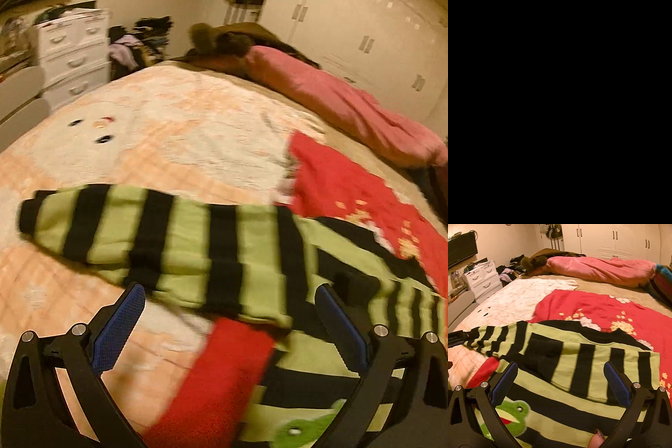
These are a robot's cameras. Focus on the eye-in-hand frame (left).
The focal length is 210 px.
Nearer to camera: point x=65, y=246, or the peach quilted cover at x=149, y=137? point x=65, y=246
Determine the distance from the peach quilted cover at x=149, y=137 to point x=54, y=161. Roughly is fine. 19 cm
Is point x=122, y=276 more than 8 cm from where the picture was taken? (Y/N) Y
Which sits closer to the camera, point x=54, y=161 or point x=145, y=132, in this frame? point x=54, y=161
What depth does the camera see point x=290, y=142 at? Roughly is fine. 41 cm
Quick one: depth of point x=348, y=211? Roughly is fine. 35 cm
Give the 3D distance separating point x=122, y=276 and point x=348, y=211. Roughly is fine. 38 cm
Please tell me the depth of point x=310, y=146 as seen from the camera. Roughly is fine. 42 cm
